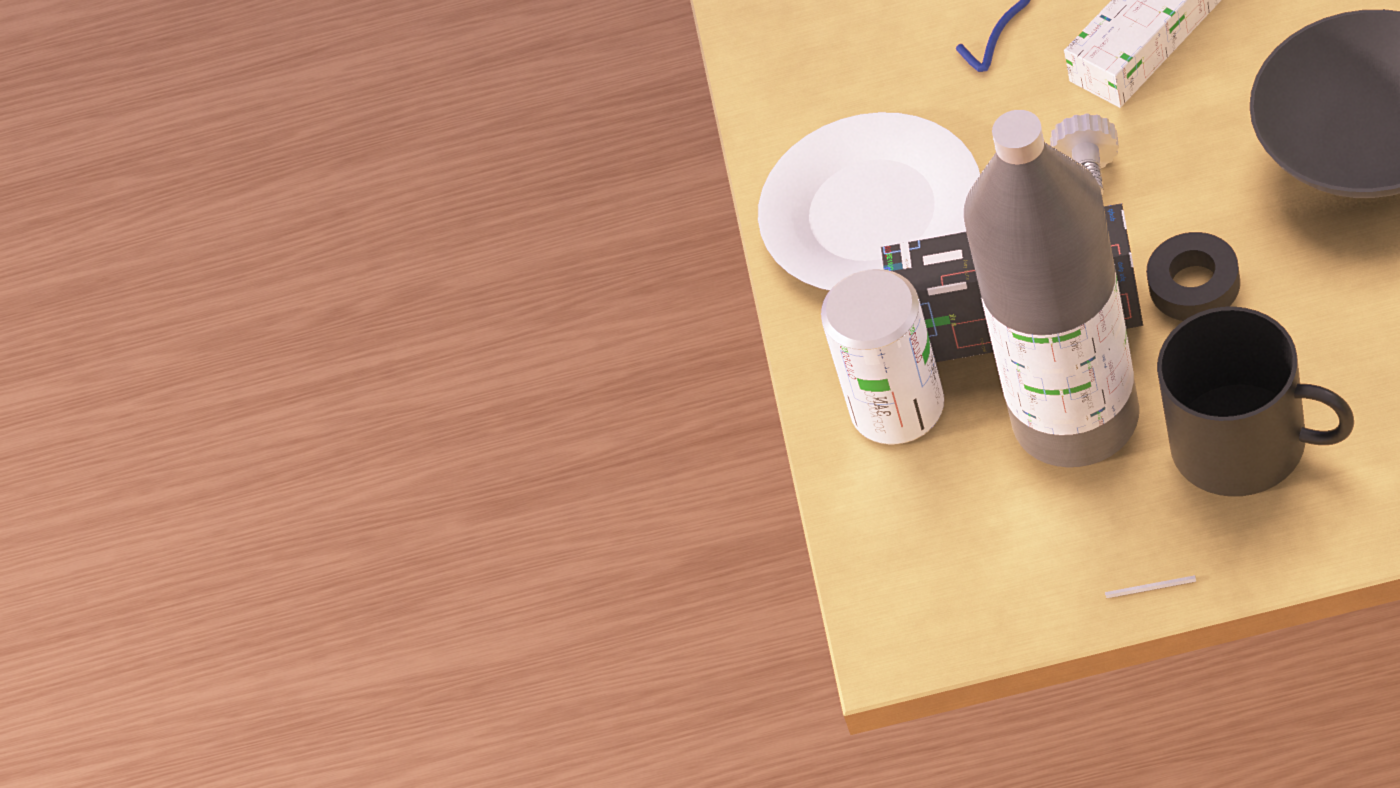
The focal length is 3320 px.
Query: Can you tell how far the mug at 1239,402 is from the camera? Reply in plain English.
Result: The mug at 1239,402 has a depth from the camera of 2.25 m.
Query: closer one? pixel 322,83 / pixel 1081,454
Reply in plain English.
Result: Depth-wise, of pixel 322,83 and pixel 1081,454, the nearer is pixel 1081,454.
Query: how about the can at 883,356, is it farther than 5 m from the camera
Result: no
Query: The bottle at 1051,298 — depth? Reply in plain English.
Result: The scene depth at the bottle at 1051,298 is 2.10 m.
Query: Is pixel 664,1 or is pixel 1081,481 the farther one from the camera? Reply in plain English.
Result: Comparing how far pixel 664,1 and pixel 1081,481 are from the camera, the farther is pixel 664,1.
